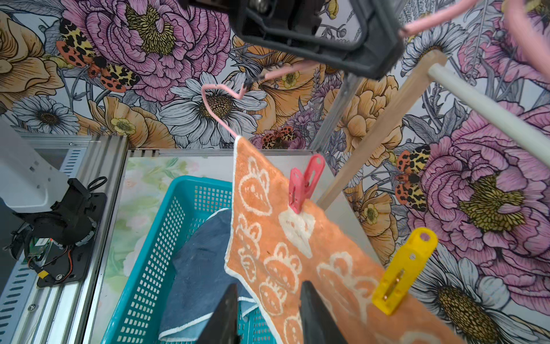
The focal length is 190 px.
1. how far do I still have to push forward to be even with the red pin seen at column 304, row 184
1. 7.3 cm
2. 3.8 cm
1. 7.3 cm
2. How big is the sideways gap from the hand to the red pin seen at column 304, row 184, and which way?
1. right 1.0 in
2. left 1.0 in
1. right 1.0 in
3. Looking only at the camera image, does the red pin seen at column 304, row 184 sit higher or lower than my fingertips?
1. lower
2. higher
2. higher
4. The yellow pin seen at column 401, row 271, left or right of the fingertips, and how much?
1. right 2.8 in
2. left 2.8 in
1. right 2.8 in
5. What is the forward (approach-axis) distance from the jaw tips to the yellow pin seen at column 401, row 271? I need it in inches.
0.4 in.
